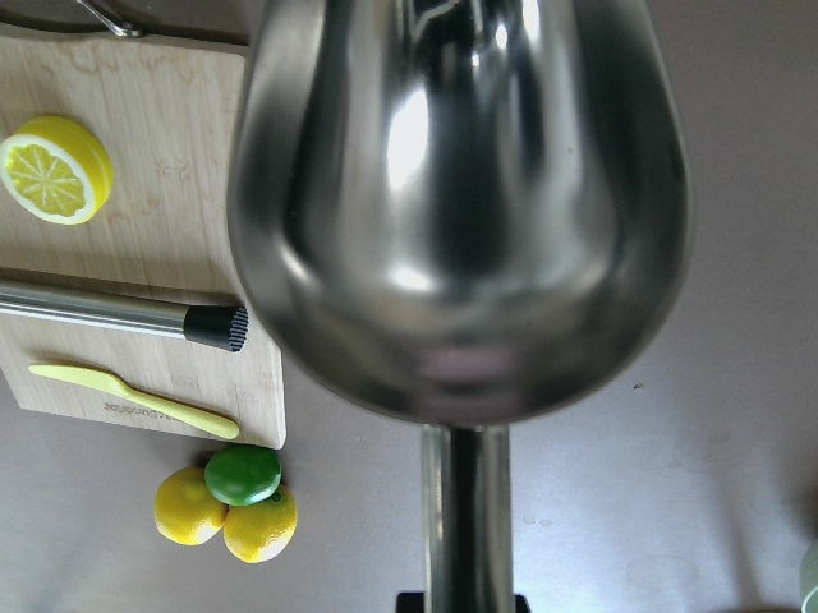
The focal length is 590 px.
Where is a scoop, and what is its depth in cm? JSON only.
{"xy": [458, 210], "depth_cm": 10.3}
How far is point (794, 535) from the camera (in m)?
0.531
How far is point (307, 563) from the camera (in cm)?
66.6
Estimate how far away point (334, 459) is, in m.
0.542
